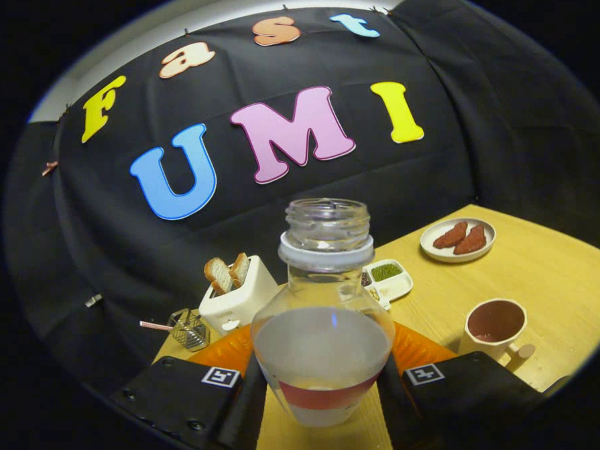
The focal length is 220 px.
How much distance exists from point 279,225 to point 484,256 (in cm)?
60.4

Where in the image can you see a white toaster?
(238, 300)

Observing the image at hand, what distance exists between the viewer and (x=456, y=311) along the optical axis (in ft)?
0.944

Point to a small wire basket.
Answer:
(188,328)

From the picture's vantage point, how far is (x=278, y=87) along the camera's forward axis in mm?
628

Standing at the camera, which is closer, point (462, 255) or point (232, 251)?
point (462, 255)

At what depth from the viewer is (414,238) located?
0.624 m

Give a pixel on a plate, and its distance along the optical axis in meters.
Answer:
(458, 240), 0.465 meters

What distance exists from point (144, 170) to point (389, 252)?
34.81 inches

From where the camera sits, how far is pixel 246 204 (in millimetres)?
686

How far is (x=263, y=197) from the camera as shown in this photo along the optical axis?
2.260 feet

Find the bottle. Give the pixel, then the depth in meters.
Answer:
(324,328), 0.077 meters

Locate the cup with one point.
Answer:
(496, 325)

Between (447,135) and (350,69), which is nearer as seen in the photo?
(350,69)

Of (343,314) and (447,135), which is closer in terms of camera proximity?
(343,314)

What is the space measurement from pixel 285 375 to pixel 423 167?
894mm

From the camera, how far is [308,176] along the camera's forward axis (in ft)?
2.277

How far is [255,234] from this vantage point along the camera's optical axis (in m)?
0.706

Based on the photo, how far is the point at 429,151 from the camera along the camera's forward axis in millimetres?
734

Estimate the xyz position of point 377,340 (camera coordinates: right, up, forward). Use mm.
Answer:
(32, -56, 76)

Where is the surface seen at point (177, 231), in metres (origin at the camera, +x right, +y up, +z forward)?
(-0.418, -0.021, 0.669)

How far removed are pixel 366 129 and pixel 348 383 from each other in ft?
2.642

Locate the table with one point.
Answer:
(560, 275)
